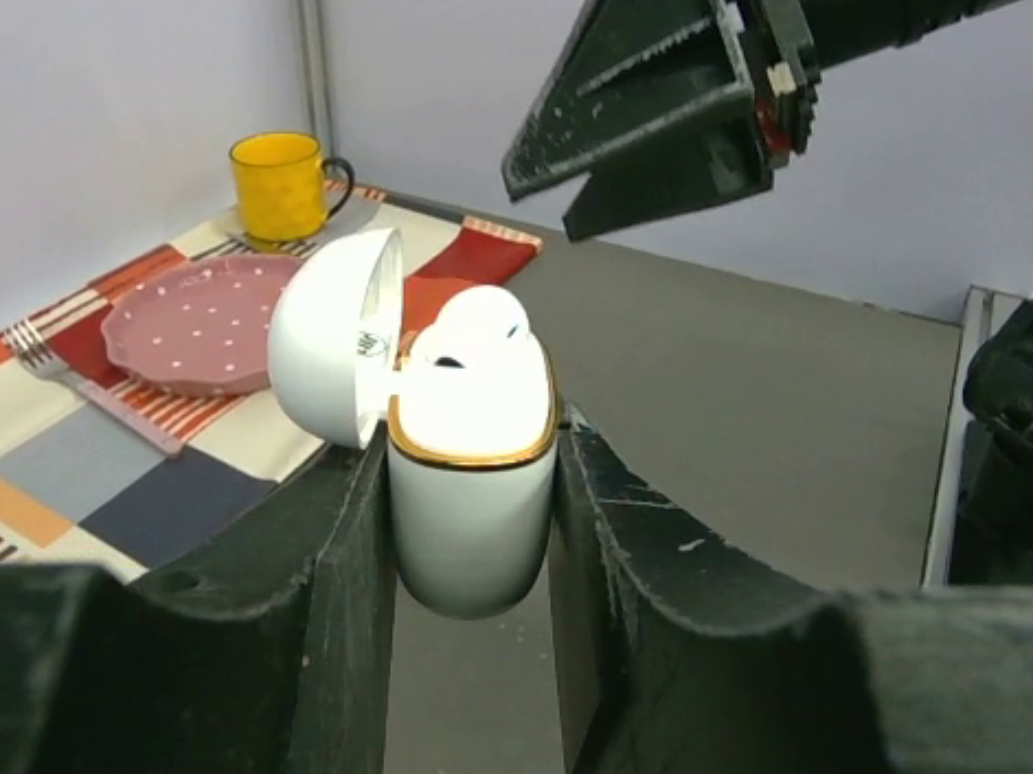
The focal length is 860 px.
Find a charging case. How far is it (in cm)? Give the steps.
Location: (468, 402)
Endpoints: (324, 245), (543, 561)
Size in pixels = √((543 - 324)² + (561 - 245)²) = 384 px
True size ≈ 5.4 cm
Distance from the camera = focal length × true size / size in pixels = 860 × 5.4 / 384 = 12.1 cm
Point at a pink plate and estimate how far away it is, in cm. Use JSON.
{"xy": [185, 332], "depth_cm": 70.7}
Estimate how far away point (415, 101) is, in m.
0.977
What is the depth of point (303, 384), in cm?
10.7
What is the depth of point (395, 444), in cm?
10.7
